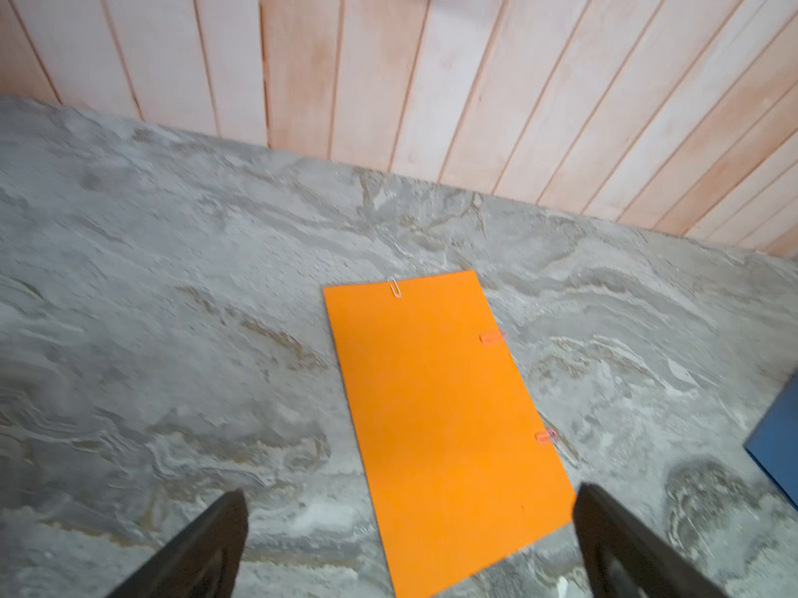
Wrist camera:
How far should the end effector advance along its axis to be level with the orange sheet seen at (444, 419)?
13.0 centimetres.

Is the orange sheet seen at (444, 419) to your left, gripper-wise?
Nope.

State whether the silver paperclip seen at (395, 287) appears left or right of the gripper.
Left.

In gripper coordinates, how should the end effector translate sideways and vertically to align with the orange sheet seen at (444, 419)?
2.4 centimetres right and 9.5 centimetres down.

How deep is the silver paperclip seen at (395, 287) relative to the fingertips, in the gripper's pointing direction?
22.2 centimetres.

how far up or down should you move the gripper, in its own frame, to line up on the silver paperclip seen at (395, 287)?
3.5 centimetres down.

